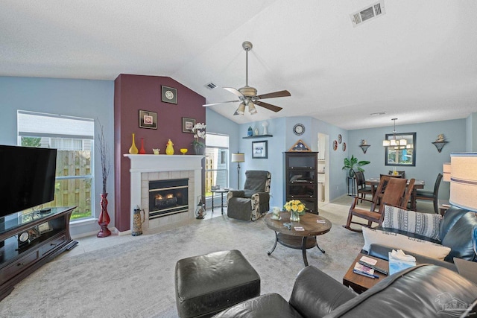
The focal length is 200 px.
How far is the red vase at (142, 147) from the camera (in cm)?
376.2
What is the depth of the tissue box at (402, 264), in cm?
137.5
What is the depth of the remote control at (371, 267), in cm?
160.6
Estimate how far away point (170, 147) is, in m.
4.086
